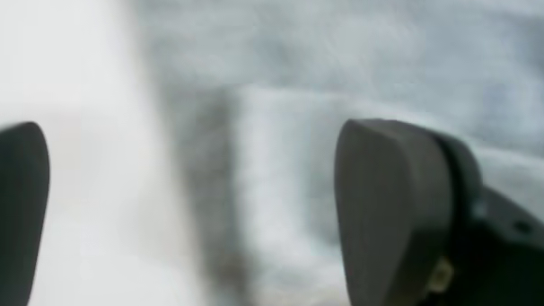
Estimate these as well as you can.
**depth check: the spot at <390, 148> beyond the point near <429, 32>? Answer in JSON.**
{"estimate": false}

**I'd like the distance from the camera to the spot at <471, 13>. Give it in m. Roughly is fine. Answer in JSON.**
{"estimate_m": 0.18}

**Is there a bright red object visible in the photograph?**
No, there is no bright red object visible in the photograph.

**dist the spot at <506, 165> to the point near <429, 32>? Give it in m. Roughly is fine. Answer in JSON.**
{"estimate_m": 0.05}

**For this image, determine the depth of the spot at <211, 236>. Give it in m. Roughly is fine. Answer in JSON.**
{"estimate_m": 0.19}

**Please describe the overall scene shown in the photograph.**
The photograph is a blurred close-up of pale grey-blue material, which appears to be fabric, lying against a white area on the left. Dark gripper fingers intrude from the left edge and the lower right.

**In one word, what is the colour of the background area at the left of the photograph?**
White

